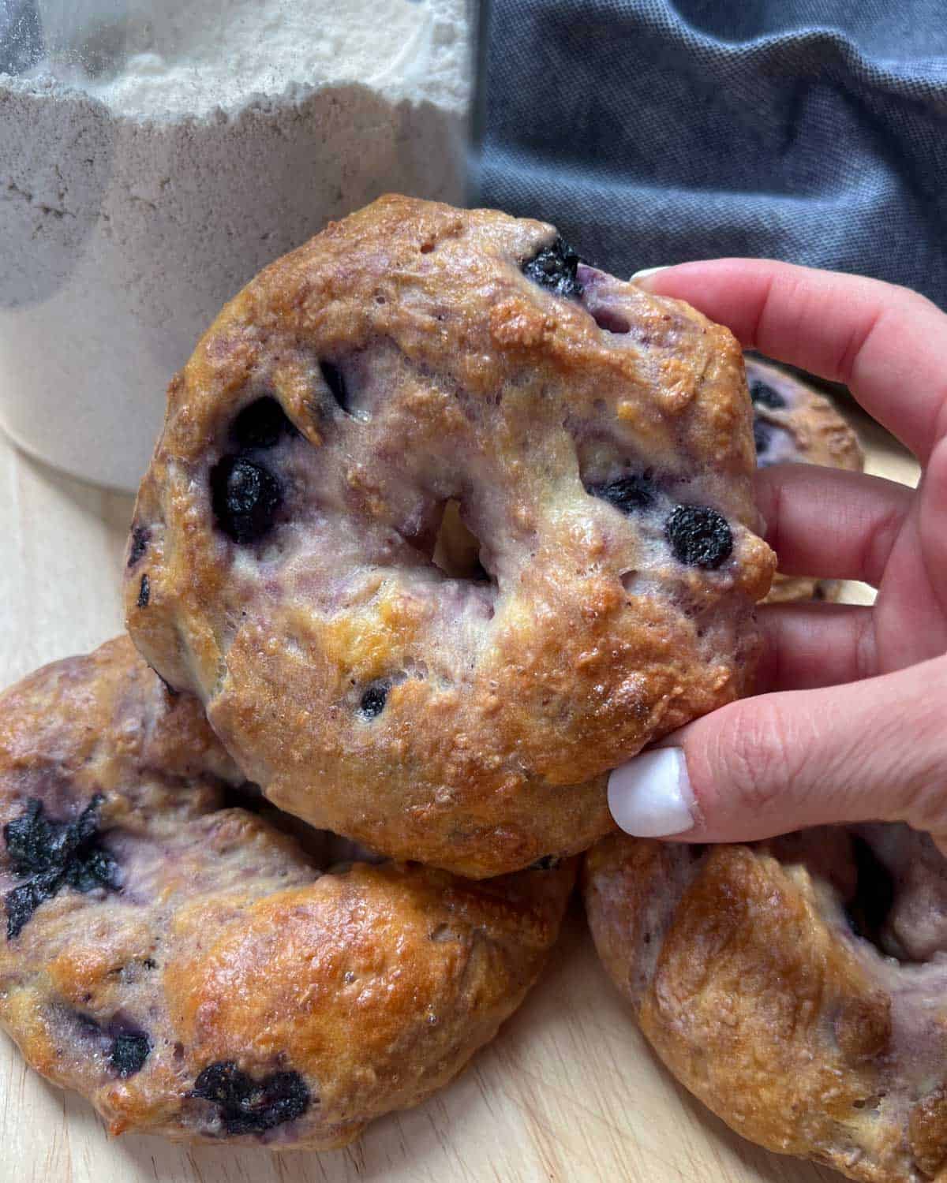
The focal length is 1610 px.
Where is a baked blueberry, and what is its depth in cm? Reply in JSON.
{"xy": [251, 1097], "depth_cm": 23.6}
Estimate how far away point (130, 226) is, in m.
0.27
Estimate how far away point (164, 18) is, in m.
0.26
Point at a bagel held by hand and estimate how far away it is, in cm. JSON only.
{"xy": [372, 490], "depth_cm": 23.6}
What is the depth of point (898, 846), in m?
0.26
